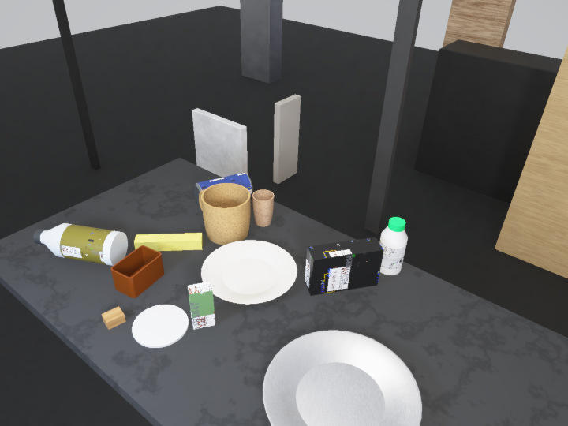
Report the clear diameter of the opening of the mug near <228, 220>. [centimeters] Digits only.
9
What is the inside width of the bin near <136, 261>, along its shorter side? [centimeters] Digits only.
5
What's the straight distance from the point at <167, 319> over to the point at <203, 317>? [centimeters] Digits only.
7
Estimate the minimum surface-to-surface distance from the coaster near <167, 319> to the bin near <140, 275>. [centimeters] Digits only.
4
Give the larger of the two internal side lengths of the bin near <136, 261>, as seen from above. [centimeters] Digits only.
8
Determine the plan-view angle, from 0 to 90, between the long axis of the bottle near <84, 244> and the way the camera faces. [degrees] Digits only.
79
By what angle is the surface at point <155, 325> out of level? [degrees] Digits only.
0
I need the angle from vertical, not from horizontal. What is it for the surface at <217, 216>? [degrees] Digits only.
1
